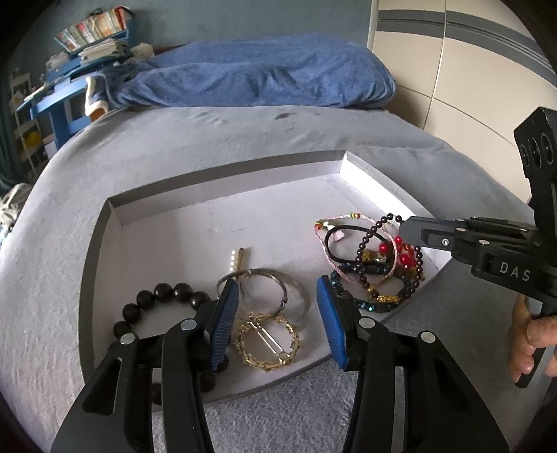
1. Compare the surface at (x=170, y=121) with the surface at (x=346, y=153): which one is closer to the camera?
surface at (x=346, y=153)
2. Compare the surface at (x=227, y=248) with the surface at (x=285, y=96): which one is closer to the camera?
surface at (x=227, y=248)
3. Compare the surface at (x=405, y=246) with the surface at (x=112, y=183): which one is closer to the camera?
surface at (x=405, y=246)
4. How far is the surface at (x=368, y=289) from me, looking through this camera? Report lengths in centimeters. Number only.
14.9
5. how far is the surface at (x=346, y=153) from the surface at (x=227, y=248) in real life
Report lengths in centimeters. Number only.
19.3
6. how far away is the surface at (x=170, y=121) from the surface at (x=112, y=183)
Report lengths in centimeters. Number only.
33.5
